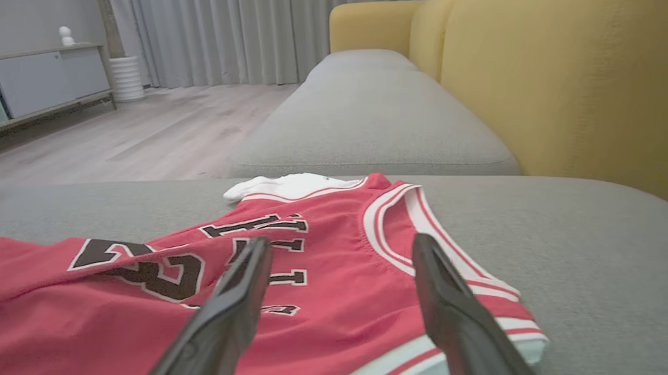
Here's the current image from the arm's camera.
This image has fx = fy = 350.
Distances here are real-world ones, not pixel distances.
Input: Distance from the spot at pixel (156, 88) to the spot at pixel (570, 169)?
Output: Approximately 4.052 meters.
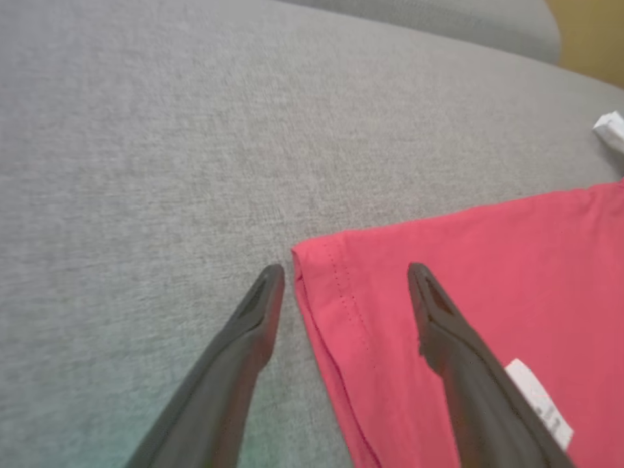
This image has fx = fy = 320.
Input: Distance from the spot at pixel (540, 401) to the spot at pixel (144, 270)?
Output: Approximately 0.166 meters.
